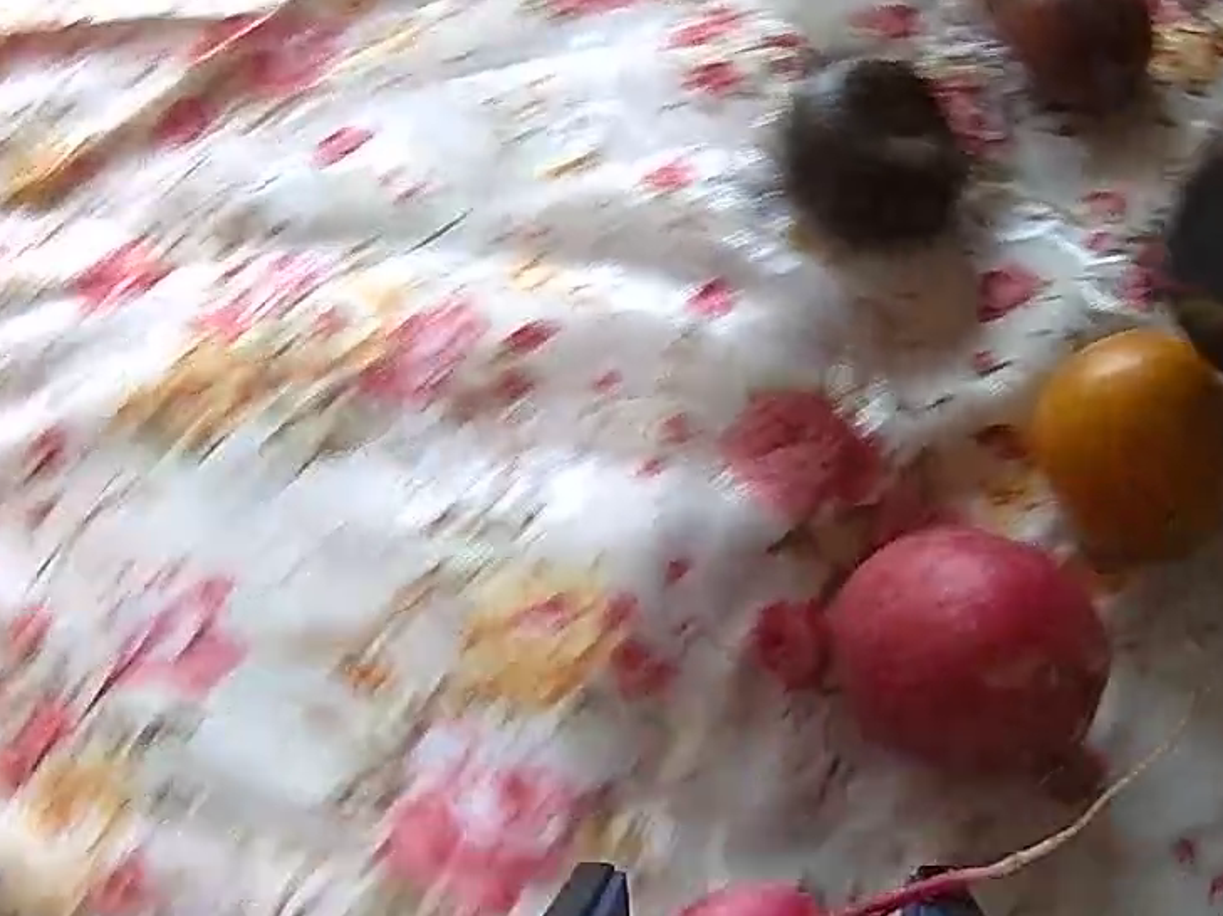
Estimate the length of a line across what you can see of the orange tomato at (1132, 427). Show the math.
True size ≈ 3.9 cm
Endpoints: (1084, 346), (1200, 538)
Apparent size = √((1200 - 1084)² + (538 - 346)²) = 224 px
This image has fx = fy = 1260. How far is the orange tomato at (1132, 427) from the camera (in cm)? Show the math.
Distance = focal length × true size / apparent size = 1260 × 3.9 / 224 = 21.9 cm
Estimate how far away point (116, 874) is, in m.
0.179
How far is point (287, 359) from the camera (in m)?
0.226
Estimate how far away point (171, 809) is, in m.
0.185
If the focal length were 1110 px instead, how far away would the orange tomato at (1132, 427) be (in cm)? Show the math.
Distance = focal length × true size / apparent size = 1110 × 3.9 / 224 = 19.3 cm
